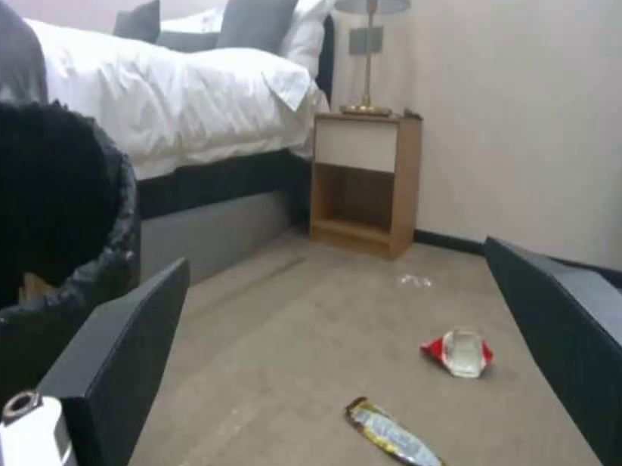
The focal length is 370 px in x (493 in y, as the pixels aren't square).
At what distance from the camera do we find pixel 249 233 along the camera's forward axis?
1481 mm

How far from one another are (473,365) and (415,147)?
0.936 m

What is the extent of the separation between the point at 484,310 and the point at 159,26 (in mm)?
2003

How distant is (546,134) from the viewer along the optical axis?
4.834 ft

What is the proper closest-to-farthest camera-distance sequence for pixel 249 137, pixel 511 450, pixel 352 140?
pixel 511 450 → pixel 249 137 → pixel 352 140

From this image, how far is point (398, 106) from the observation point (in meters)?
1.770

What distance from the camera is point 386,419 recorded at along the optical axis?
0.702 m

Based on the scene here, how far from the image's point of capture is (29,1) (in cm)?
336.9

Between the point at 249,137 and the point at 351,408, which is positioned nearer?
the point at 351,408

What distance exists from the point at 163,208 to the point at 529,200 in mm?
1416

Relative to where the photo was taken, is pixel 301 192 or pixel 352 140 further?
pixel 301 192

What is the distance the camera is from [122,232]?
39.2cm

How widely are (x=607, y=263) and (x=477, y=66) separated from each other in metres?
0.775

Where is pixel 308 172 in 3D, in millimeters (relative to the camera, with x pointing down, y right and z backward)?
(-227, -11, -1852)

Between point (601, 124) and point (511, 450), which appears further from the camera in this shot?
point (601, 124)

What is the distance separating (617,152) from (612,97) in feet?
0.512

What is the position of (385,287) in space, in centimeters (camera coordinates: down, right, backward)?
(14.3, 25.9, -130.8)

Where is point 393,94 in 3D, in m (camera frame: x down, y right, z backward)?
(-0.503, 0.397, -1.776)

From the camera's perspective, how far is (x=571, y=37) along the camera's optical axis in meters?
1.388

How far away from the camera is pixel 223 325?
1.000 metres

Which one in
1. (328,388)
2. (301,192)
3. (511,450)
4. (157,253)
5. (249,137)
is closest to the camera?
(511,450)

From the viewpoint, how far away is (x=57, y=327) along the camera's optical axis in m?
0.338

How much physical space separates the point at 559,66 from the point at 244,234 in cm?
132.0
